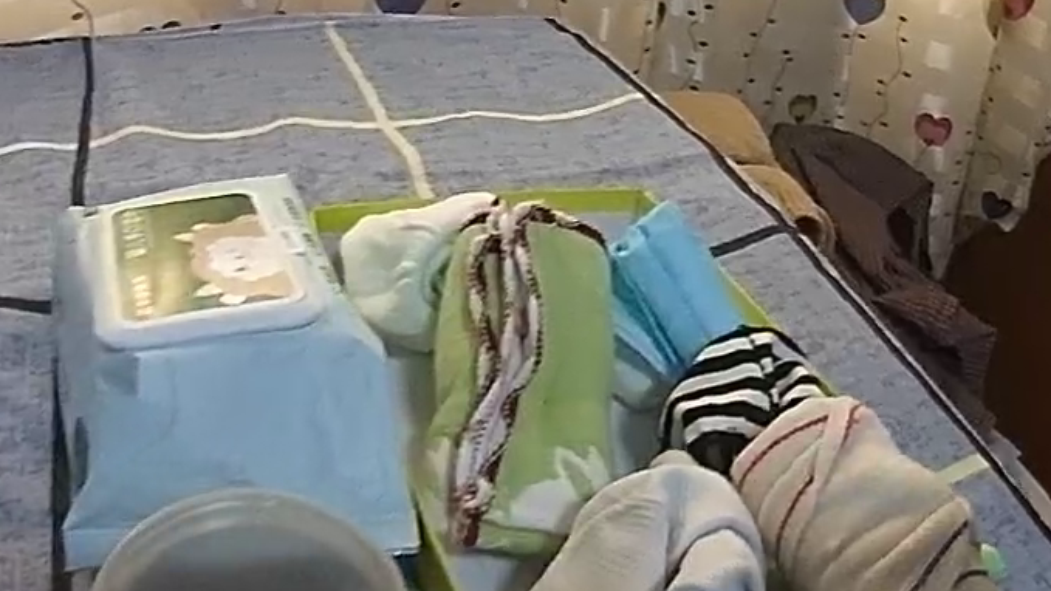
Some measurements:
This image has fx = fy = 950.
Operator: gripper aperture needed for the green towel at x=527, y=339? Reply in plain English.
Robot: Just about 55 mm.
